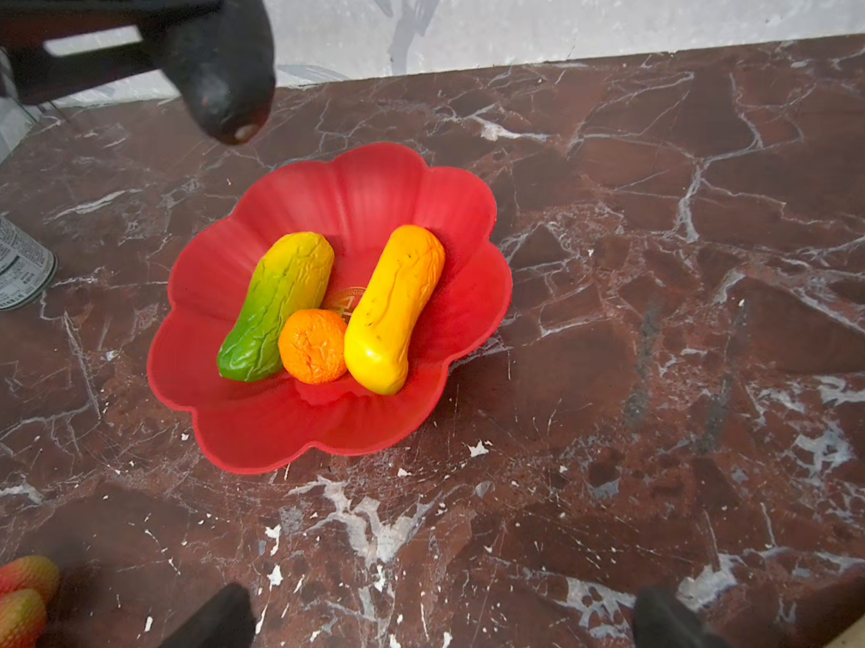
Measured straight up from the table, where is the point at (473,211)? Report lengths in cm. roughly 4.0 centimetres
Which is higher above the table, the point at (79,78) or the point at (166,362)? the point at (79,78)
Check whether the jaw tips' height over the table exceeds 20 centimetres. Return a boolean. false
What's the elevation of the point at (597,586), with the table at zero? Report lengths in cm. roughly 0.0 centimetres
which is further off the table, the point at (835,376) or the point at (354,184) the point at (354,184)
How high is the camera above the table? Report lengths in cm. roughly 25.4 centimetres
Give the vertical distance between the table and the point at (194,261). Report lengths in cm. roughly 4.8 centimetres
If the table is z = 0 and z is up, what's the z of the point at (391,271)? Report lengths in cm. roughly 4.7 centimetres
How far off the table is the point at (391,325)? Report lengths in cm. roughly 4.5 centimetres
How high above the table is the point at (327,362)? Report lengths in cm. roughly 3.5 centimetres
